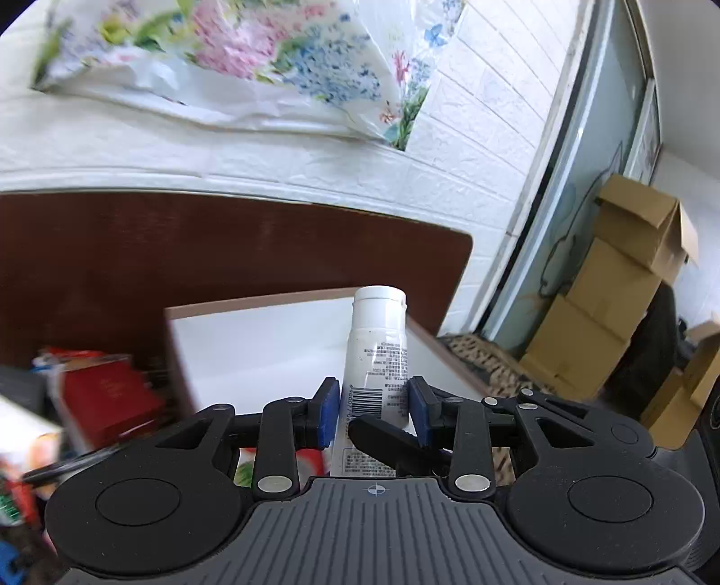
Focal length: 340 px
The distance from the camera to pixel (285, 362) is 0.479 m.
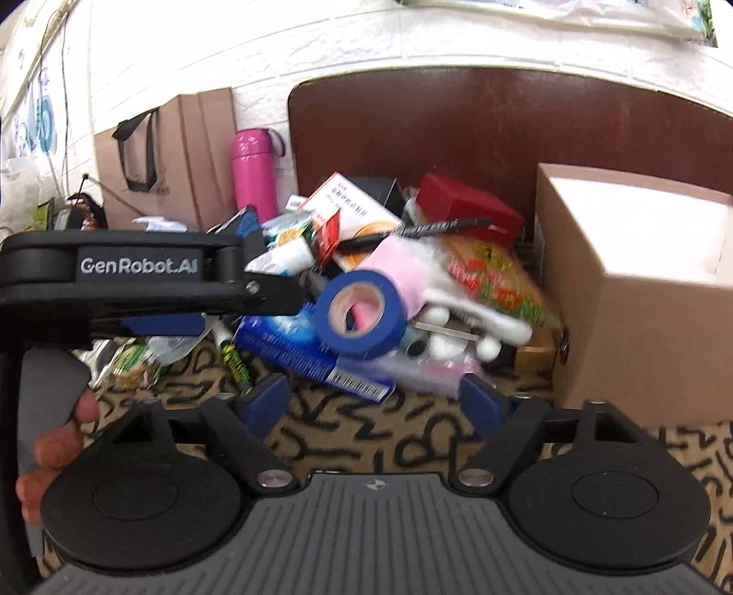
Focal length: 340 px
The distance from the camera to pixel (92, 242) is 0.067 m.
